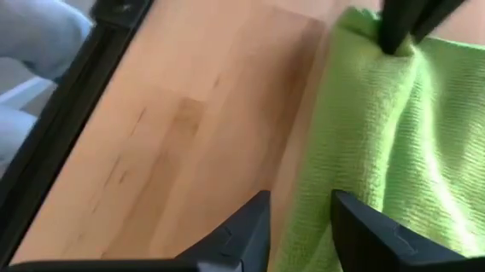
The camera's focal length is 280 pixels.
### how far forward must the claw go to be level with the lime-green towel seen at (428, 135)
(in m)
~0.03 metres

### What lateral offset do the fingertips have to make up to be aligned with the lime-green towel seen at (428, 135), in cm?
Right by 6 centimetres

